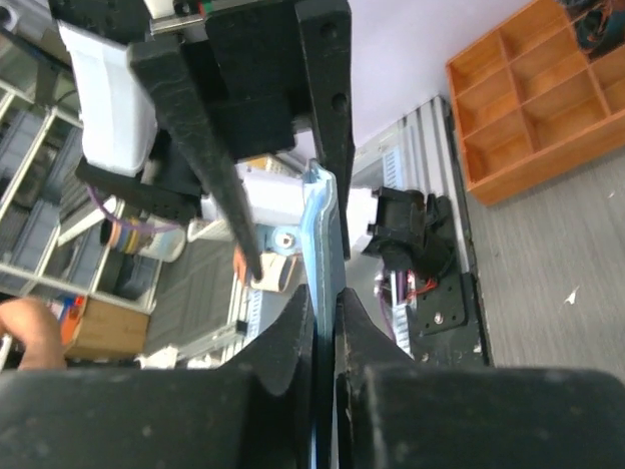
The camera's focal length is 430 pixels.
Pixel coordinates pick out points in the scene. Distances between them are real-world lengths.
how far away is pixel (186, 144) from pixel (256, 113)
Approximately 4.2 cm
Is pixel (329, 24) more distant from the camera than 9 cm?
Yes
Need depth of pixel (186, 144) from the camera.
Approximately 19.7 cm
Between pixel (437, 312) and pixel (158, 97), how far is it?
Approximately 46.0 cm
